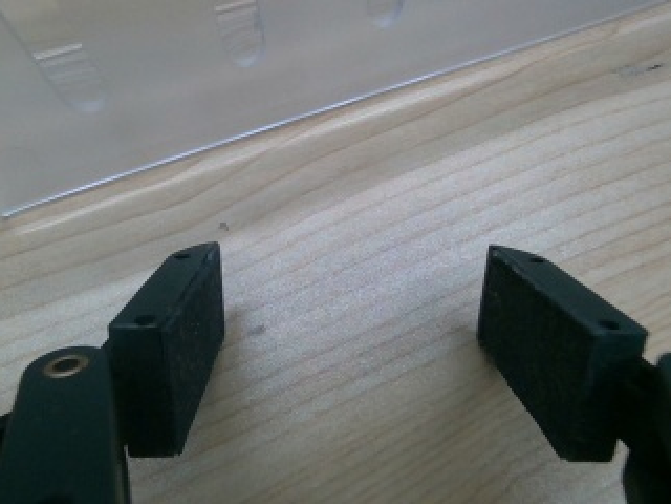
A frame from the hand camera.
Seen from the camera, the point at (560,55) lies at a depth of 18.9 centimetres.
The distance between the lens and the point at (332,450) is 11.7 centimetres.
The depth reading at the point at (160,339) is 6.4 centimetres.
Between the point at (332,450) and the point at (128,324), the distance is 7.2 centimetres.
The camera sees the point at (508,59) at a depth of 18.5 centimetres.
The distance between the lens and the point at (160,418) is 6.8 centimetres.
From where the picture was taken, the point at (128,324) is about 6.5 centimetres away.
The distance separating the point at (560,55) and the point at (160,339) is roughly 19.4 centimetres.
